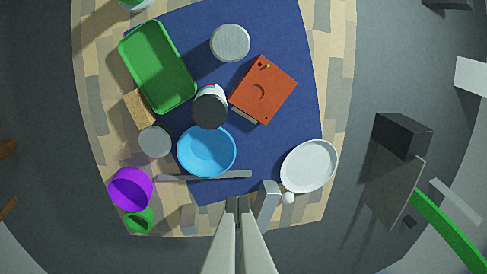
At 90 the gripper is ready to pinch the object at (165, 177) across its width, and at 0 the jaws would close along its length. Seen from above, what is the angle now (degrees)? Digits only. 0
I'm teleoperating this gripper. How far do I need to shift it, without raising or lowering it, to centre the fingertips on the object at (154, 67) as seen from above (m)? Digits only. 0.18
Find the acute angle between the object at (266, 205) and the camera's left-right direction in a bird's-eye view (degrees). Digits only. 77
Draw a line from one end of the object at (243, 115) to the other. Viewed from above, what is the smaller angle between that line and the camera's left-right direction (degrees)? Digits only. 35
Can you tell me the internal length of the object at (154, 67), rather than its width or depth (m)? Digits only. 0.20
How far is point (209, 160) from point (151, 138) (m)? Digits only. 0.16
